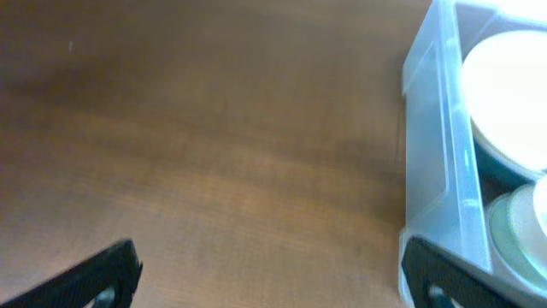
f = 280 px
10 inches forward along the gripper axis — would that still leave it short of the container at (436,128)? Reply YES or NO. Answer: NO
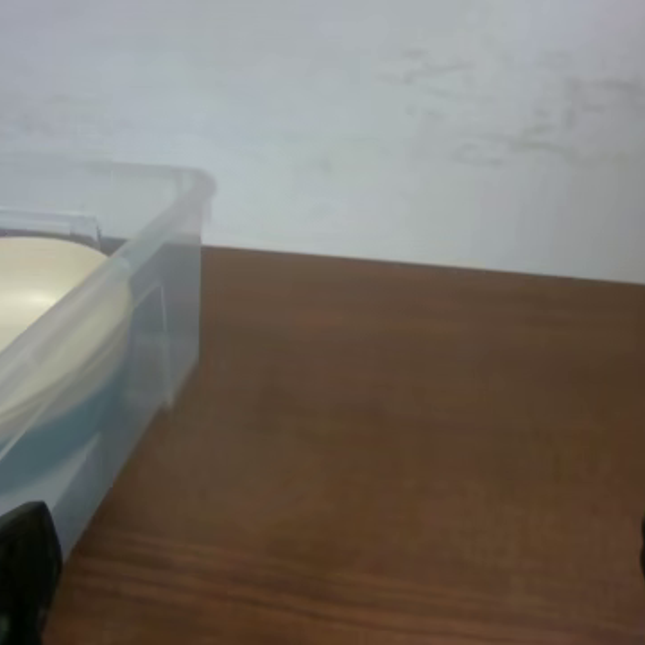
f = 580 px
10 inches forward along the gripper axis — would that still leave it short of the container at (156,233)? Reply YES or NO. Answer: NO
